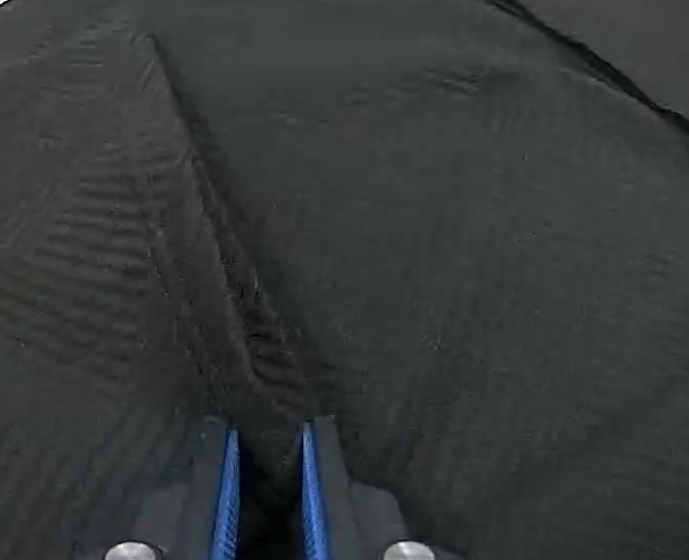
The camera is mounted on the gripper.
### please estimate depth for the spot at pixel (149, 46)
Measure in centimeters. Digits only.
22.3

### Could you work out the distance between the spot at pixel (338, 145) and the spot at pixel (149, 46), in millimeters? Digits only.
88

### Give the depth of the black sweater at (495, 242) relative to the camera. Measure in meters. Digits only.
0.179

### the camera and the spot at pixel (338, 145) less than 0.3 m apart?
yes

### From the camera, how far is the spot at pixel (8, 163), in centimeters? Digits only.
18.7

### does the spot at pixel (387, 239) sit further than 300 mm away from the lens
no

